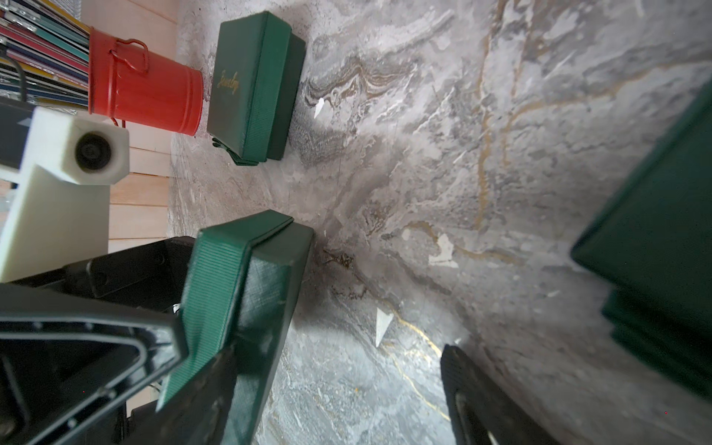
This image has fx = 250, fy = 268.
If you want to line up with the small white scrap near (443, 258), is it a left or a right move?
right

In the picture from the camera on the wrist, what's the up/down difference between the small white scrap near (443, 258) and the gripper's direction line?
26 mm up

What advance is still needed to bring the fingertips level with the small white scrap near (443, 258)?
27 mm

